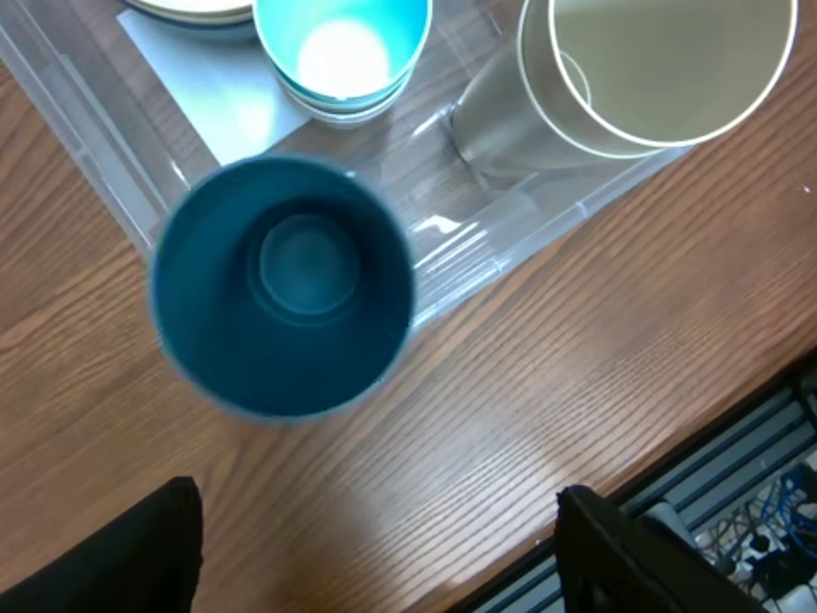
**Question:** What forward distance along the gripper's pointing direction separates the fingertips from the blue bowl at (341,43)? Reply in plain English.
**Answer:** Along the tool axis, the blue bowl at (341,43) sits beyond the tool tip by 0.241 metres.

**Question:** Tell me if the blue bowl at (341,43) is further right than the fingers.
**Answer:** no

